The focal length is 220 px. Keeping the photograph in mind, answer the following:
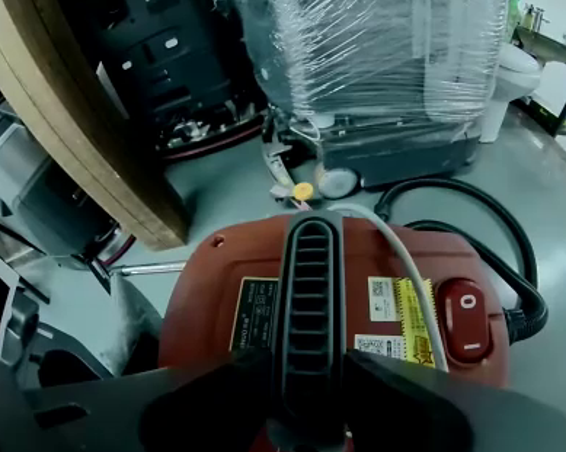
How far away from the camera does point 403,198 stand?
674mm

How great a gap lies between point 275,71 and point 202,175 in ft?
2.046

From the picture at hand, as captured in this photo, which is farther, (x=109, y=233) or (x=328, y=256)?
(x=109, y=233)

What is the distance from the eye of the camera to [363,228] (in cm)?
14.0

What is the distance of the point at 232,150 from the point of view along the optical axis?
3.459ft

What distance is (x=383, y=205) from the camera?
0.637 meters

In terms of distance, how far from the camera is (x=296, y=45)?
1.279 ft

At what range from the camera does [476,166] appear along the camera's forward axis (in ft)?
2.242

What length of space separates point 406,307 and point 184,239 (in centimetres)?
77.9

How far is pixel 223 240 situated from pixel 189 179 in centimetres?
94.6

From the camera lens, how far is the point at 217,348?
0.406ft

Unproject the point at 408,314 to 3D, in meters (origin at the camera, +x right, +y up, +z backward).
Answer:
(0.073, -0.051, -0.110)

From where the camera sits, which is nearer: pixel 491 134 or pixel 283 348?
pixel 283 348

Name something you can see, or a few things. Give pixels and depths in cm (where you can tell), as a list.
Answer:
- red switch (463, 319)
- plastic-wrapped load (349, 2)
- black carry handle (309, 278): 10.3 cm
- wooden board (61, 89)

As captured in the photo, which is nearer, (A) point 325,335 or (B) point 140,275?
(A) point 325,335

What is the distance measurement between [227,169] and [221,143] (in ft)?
0.580

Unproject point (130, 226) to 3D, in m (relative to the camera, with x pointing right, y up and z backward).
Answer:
(-0.501, 0.007, -0.660)

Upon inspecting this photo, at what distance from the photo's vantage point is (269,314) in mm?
124
